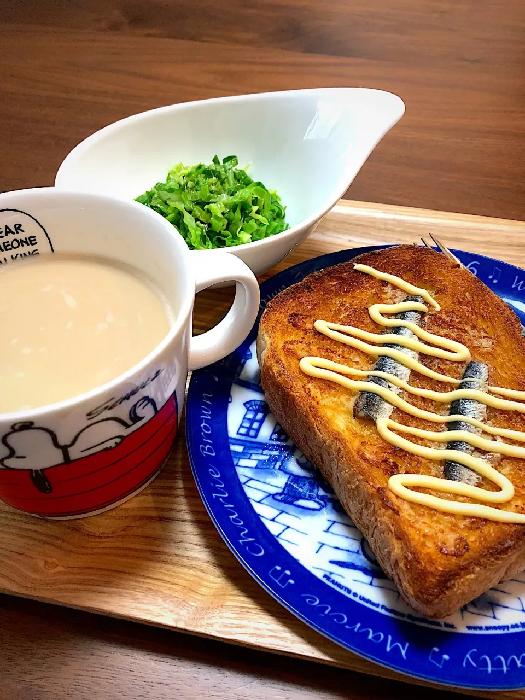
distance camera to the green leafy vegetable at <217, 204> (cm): 44
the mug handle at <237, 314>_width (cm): 3
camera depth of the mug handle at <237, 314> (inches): 15
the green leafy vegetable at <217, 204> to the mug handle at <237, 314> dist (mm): 90
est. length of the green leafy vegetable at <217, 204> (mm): 74
